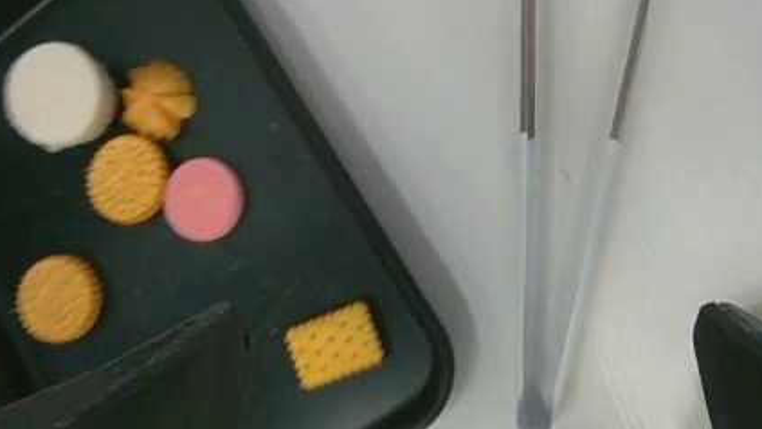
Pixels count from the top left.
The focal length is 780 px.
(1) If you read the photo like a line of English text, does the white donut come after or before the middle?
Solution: Before
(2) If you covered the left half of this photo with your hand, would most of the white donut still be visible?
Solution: No
